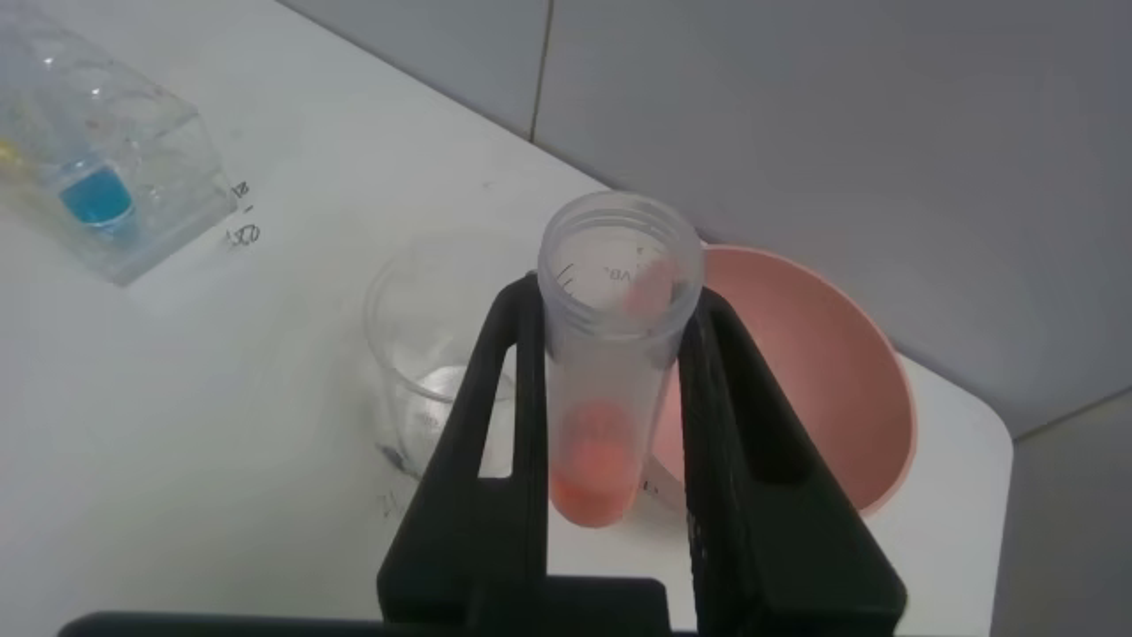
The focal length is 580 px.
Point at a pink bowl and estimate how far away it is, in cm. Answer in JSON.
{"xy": [823, 345], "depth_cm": 31.9}
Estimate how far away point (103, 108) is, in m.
0.301
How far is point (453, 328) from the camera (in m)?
0.340
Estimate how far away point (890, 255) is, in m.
0.347
